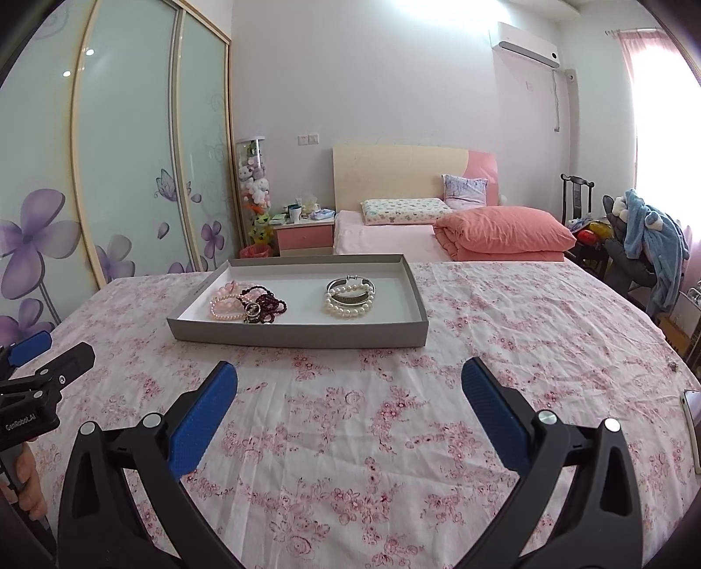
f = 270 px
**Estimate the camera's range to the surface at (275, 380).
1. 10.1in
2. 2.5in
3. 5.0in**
1. 10.1in

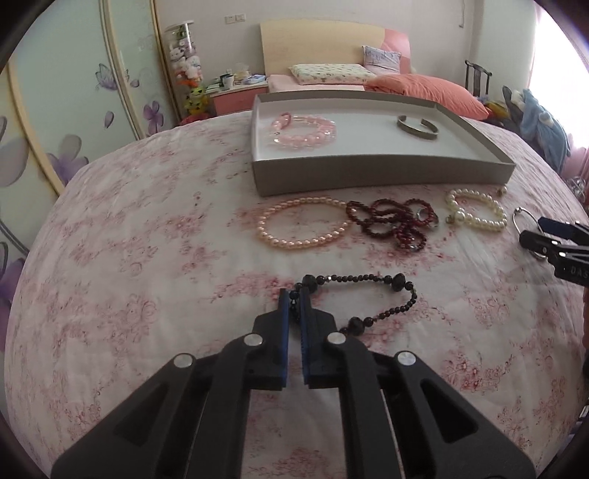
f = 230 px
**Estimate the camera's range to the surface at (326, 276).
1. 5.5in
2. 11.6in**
1. 5.5in

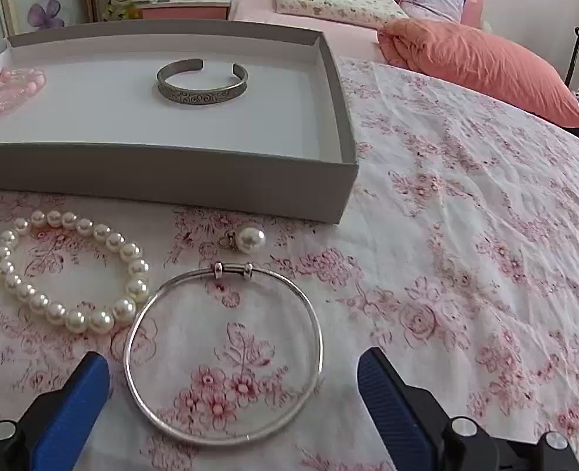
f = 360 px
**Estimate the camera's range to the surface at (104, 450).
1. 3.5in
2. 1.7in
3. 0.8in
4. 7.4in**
1. 3.5in

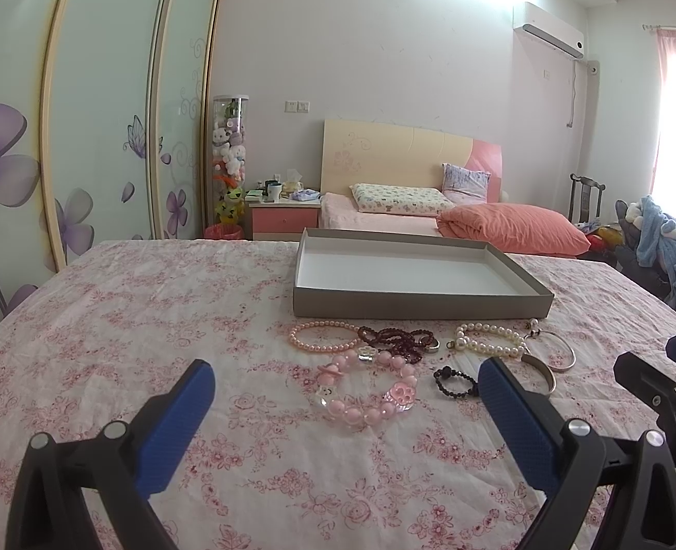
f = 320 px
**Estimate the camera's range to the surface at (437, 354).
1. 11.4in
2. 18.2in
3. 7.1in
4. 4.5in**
1. 11.4in

